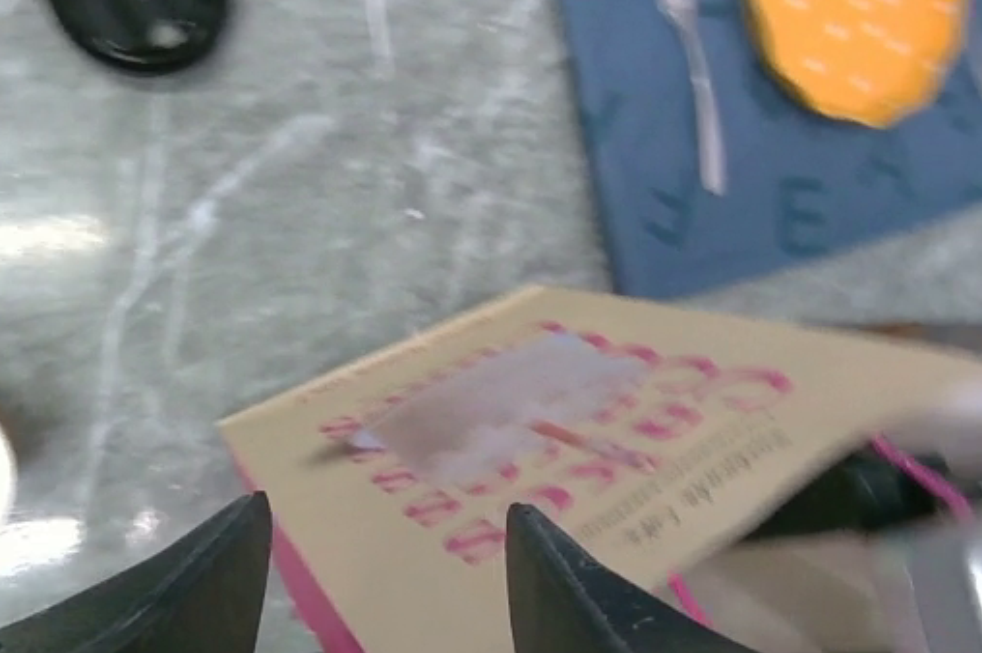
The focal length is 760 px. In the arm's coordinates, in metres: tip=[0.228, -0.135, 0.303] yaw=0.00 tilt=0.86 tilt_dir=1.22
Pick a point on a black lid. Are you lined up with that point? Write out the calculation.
Black lid: at (145, 14)
Spot straight below the gripper: (213, 409)
Error right in the picture: about -0.034 m
Error up in the picture: about 0.203 m
Picture right, in the arm's axes = (cos(yaw), sin(yaw)) = (cos(0.00), sin(0.00)) = (1.000, 0.000)
Picture up, in the arm's axes = (-sin(yaw), cos(yaw)) = (0.000, 1.000)
Move = error right * picture right + error up * picture up = -0.034 * (1.000, 0.000) + 0.203 * (0.000, 1.000) = (-0.034, 0.203) m
Target = tip + move = (0.228, -0.135) + (-0.034, 0.203) = (0.194, 0.068) m
Distance to move = sqrt((-0.034)^2 + 0.203^2) = 0.206 m
Lined up (within 0.02 m)? 0.206 >= 0.02, so no
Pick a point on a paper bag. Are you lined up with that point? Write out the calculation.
Paper bag: at (658, 516)
Spot straight below the gripper: (213, 409)
Error right in the picture: about 0.083 m
Error up in the picture: about -0.010 m
Picture right, in the arm's axes = (cos(yaw), sin(yaw)) = (cos(0.00), sin(0.00)) = (1.000, 0.000)
Picture up, in the arm's axes = (-sin(yaw), cos(yaw)) = (0.000, 1.000)
Move = error right * picture right + error up * picture up = 0.083 * (1.000, 0.000) + (-0.010) * (0.000, 1.000) = (0.083, -0.010) m
Target = tip + move = (0.228, -0.135) + (0.083, -0.010) = (0.311, -0.145) m
Distance to move = sqrt(0.083^2 + (-0.010)^2) = 0.084 m
Lined up (within 0.02 m)? 0.084 >= 0.02, so no
